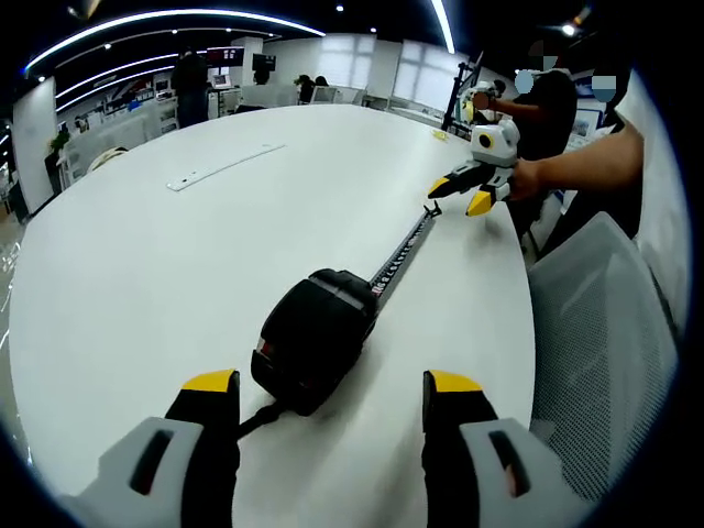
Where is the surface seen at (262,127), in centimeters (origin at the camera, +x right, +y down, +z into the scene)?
(-27.0, -47.5, 64.2)

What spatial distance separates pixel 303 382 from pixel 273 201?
27.3 centimetres

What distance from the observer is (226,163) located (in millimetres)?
396

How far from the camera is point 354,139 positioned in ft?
2.089

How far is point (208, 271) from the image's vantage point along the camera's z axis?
207 mm

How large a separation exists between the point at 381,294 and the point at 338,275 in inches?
3.82

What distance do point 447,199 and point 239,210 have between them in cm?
38.4

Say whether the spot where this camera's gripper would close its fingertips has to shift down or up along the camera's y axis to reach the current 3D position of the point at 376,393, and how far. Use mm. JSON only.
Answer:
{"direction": "down", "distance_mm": 35}

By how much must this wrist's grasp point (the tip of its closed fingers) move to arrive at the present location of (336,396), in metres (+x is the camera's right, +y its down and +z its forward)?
(-0.008, 0.034, 0.034)

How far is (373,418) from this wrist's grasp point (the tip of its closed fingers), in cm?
5.8

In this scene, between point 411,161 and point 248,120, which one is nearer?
point 411,161

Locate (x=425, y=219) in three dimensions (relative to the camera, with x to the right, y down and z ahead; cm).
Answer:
(12.2, -7.3, 32.5)

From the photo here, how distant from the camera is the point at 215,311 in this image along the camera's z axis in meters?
0.179

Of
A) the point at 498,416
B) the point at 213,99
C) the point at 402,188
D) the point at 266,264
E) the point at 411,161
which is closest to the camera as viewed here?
the point at 498,416

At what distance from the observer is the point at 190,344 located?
0.499ft

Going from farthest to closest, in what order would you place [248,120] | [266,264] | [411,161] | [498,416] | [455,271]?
1. [248,120]
2. [411,161]
3. [455,271]
4. [266,264]
5. [498,416]

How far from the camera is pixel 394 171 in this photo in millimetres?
479

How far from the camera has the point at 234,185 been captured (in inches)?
13.16

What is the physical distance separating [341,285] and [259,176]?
334 millimetres

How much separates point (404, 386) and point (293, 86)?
212.8cm

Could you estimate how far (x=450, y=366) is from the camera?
0.176 metres

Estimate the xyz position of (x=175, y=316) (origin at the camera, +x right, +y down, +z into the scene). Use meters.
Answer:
(-0.150, 0.043, 0.166)

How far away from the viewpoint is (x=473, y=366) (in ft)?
0.583

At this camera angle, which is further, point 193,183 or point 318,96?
point 318,96

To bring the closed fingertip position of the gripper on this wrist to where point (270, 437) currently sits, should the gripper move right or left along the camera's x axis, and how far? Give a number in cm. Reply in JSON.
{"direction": "left", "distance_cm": 5.2}

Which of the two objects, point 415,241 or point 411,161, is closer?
point 415,241

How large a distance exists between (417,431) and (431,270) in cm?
18.2
